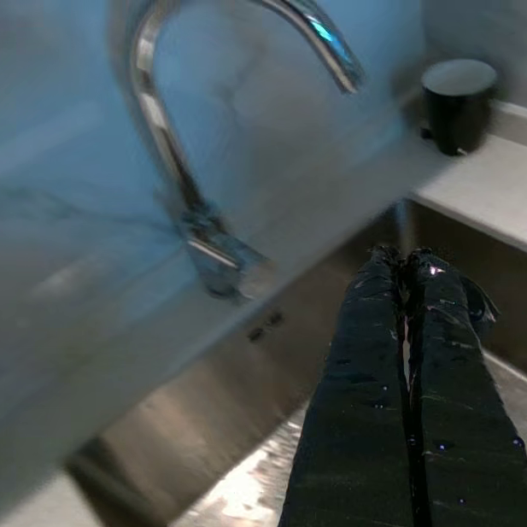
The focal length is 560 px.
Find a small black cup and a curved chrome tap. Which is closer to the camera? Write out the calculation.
Small black cup: at (457, 102), depth ≈ 67.8 cm
Curved chrome tap: at (173, 171), depth ≈ 55.0 cm
Depths: 55.0 < 67.8
Answer: curved chrome tap
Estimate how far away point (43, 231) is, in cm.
54.4
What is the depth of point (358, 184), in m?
0.760
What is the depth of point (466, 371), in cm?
9.9
